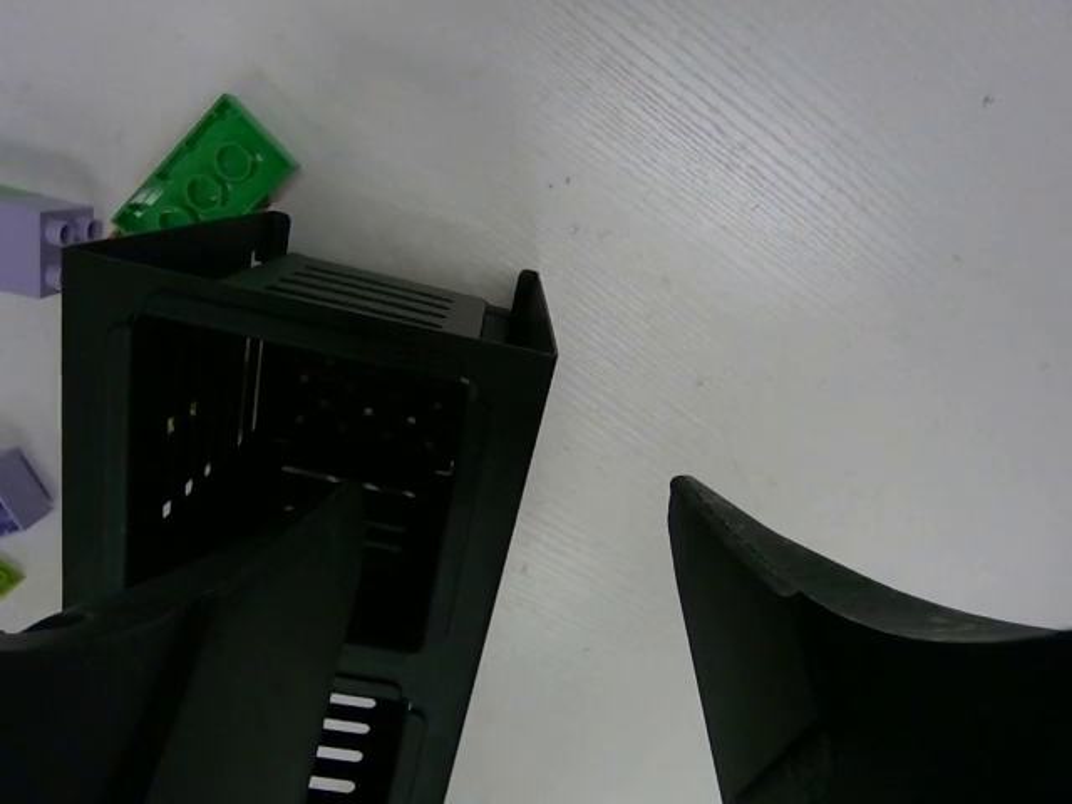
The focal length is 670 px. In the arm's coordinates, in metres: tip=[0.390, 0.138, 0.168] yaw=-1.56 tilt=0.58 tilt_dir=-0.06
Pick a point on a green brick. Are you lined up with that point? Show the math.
Green brick: at (210, 168)
Spot straight below the gripper: (516, 479)
Gap right in the picture: about -0.106 m
Gap up in the picture: about 0.077 m
Picture right, in the arm's axes = (cos(yaw), sin(yaw)) = (cos(-1.56), sin(-1.56)) = (0.011, -1.000)
Picture up, in the arm's axes = (-sin(yaw), cos(yaw)) = (1.000, 0.011)
Move = gap right * picture right + gap up * picture up = -0.106 * (0.011, -1.000) + 0.077 * (1.000, 0.011) = (0.076, 0.107) m
Target = tip + move = (0.390, 0.138) + (0.076, 0.107) = (0.466, 0.245) m
Distance to move = sqrt(0.076^2 + 0.107^2) = 0.131 m
Lined up (within 0.02 m)? 0.131 >= 0.02, so no
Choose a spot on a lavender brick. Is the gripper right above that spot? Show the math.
Lavender brick: at (42, 235)
Spot straight below the gripper: (516, 479)
Gap right in the picture: about -0.163 m
Gap up in the picture: about 0.056 m
Picture right, in the arm's axes = (cos(yaw), sin(yaw)) = (cos(-1.56), sin(-1.56)) = (0.011, -1.000)
Picture up, in the arm's axes = (-sin(yaw), cos(yaw)) = (1.000, 0.011)
Move = gap right * picture right + gap up * picture up = -0.163 * (0.011, -1.000) + 0.056 * (1.000, 0.011) = (0.054, 0.164) m
Target = tip + move = (0.390, 0.138) + (0.054, 0.164) = (0.444, 0.302) m
Distance to move = sqrt(0.054^2 + 0.164^2) = 0.173 m
Lined up (within 0.02 m)? 0.173 >= 0.02, so no
